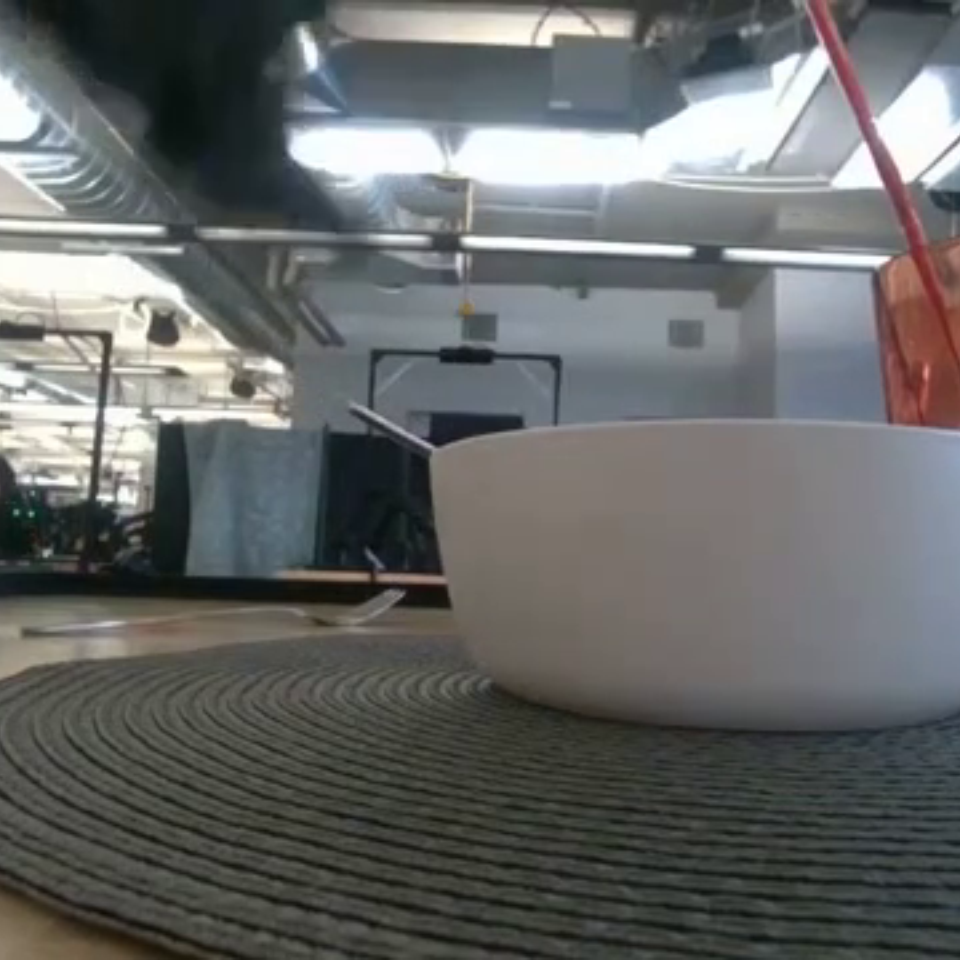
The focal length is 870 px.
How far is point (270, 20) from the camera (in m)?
0.38
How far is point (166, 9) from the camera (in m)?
0.28
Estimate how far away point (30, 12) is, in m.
0.35
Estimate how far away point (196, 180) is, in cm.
42.0
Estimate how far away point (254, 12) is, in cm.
36.9
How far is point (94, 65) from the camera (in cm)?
35.0
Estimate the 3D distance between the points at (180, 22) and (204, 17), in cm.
0.8
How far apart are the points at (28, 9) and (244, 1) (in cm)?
8.6
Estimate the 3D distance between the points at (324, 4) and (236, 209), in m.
0.11
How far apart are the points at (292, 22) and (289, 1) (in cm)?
1.8
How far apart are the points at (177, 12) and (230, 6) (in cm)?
7.3
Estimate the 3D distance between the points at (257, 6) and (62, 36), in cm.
7.7
